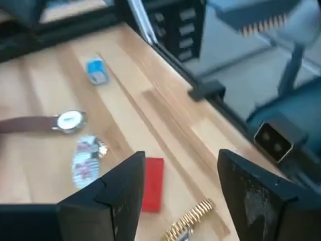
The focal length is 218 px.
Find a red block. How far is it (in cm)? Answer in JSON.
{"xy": [153, 182], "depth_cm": 24.7}
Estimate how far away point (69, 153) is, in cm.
29.2
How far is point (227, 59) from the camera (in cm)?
179.9
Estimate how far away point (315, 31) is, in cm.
57.2
